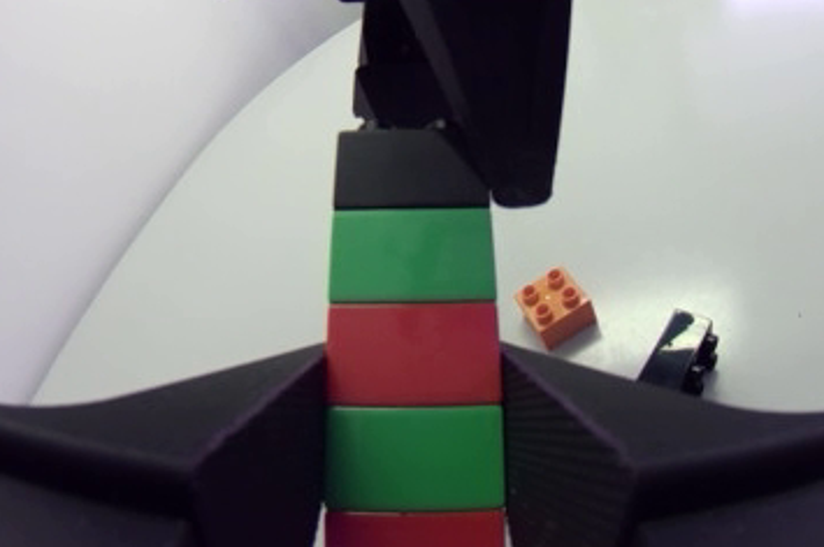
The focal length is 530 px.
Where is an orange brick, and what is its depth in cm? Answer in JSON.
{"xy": [555, 302], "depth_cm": 26.2}
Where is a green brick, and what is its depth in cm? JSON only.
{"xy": [416, 453], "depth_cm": 9.0}
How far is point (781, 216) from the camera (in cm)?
24.4
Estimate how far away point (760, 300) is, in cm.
21.9
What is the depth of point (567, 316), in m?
0.253
